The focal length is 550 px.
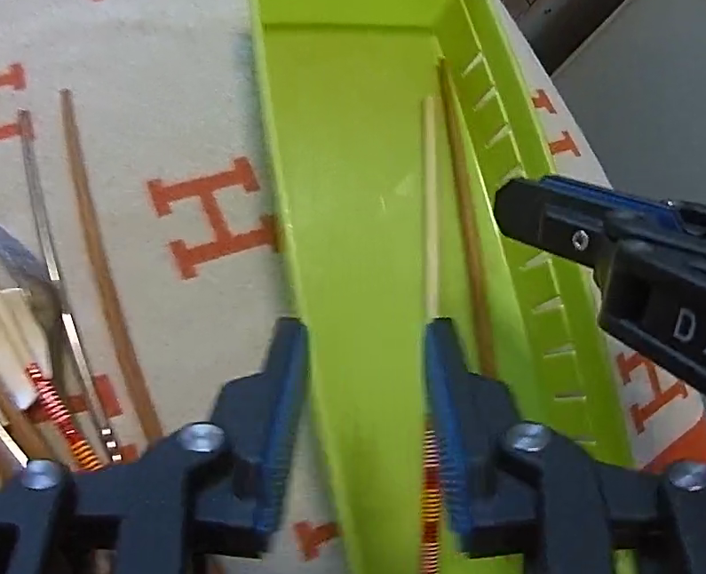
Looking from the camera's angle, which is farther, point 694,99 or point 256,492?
point 694,99

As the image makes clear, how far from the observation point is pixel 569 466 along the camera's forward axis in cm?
7.6

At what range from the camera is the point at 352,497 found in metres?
0.21

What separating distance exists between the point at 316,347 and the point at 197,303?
50 mm

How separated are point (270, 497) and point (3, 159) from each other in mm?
200

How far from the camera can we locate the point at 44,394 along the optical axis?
0.571 ft

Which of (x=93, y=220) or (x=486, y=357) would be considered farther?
(x=486, y=357)

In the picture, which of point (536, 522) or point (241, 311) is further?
point (241, 311)

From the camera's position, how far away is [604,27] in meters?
0.58

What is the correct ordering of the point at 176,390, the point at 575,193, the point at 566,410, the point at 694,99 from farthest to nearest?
the point at 694,99 → the point at 566,410 → the point at 176,390 → the point at 575,193

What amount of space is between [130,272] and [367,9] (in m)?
0.17

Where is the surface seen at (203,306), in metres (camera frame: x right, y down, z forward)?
(-0.059, 0.009, 0.213)

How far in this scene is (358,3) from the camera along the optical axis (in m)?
0.24

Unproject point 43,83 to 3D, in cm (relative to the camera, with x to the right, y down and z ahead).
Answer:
(-14.4, -8.7, 21.0)

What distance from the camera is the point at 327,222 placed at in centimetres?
23.3

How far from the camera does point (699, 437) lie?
0.26 m

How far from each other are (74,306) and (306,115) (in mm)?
134

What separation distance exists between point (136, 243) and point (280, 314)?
6.5cm

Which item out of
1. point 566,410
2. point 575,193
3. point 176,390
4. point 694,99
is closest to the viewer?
point 575,193

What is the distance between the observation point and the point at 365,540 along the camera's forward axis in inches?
8.14

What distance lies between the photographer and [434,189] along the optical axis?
0.821 ft

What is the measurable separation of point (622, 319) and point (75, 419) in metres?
0.19

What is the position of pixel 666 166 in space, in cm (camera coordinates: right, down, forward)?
(38.3, -13.2, 57.6)
